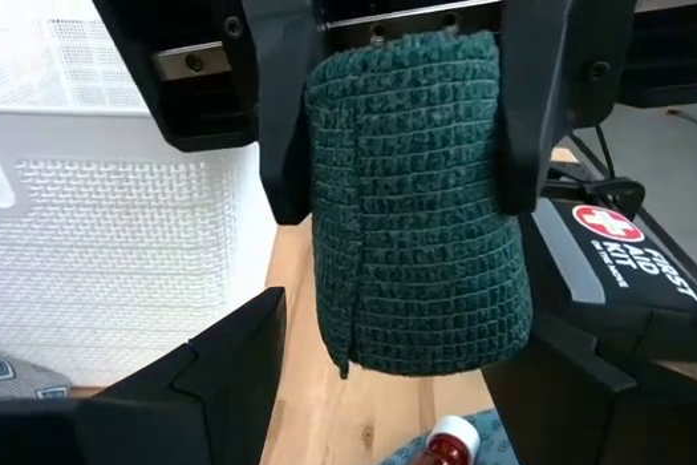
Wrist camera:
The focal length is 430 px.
### The white basket at (71, 253) and the teal-green roll at (418, 199): which one is farther from the gripper's fingertips? Answer in JSON.
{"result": "white basket"}

### Tell me which is farther from the gripper's fingertips, the red bottle at (436, 456) or the first-aid kit at (636, 266). Answer in JSON.
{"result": "first-aid kit"}

